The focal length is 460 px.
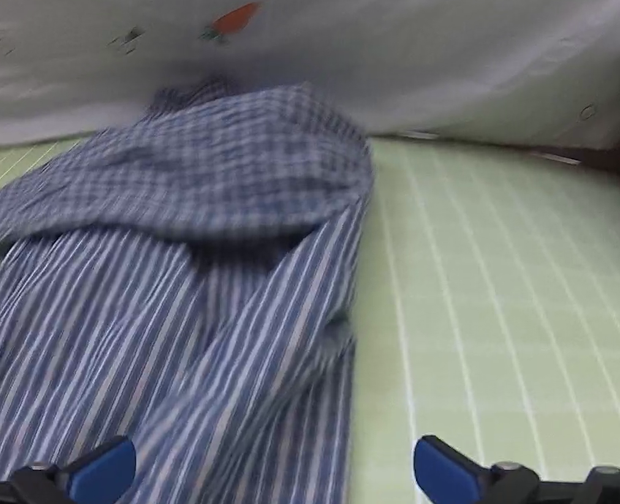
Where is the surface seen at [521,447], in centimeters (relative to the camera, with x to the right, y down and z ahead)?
(13.6, 11.7, 24.6)

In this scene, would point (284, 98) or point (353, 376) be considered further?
point (284, 98)

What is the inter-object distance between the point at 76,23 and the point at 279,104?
329 millimetres

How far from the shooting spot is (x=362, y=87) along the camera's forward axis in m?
0.508

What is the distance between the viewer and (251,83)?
537 millimetres

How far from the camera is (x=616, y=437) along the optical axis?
0.816 feet

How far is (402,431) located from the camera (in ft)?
0.836

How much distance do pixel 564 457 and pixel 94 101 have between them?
0.656 metres

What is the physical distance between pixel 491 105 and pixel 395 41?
0.129 metres

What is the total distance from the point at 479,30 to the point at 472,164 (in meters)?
0.190

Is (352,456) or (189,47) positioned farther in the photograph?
(189,47)

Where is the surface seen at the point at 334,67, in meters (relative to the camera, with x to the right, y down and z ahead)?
(0.031, -0.216, 0.500)

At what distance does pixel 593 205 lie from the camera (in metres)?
0.516

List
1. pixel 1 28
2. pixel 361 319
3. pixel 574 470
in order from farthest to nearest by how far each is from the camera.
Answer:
1. pixel 1 28
2. pixel 361 319
3. pixel 574 470

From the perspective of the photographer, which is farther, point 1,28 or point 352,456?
point 1,28

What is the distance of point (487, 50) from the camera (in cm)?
43.3

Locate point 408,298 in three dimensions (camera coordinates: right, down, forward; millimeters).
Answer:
(78, 35, 353)

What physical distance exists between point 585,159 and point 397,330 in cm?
45.4

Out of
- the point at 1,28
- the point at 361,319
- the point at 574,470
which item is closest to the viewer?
the point at 574,470

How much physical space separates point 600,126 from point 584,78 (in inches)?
3.95

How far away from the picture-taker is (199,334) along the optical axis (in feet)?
0.940

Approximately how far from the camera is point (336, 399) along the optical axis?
259 millimetres

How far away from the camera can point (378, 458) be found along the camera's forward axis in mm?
240
